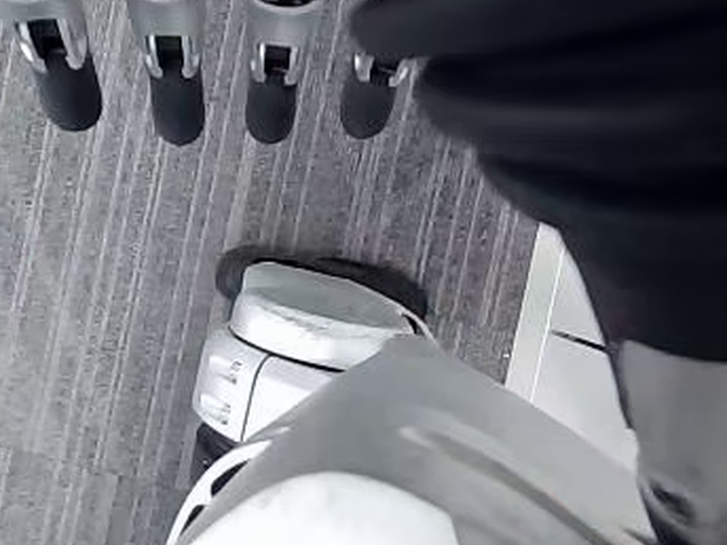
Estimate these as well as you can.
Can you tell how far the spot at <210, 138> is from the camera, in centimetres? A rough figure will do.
56 cm

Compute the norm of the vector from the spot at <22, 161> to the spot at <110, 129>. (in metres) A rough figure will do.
0.09 m

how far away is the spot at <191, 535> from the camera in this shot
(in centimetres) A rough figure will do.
13 cm

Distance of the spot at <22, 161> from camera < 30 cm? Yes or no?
no

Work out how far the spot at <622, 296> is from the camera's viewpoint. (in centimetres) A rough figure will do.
8 cm

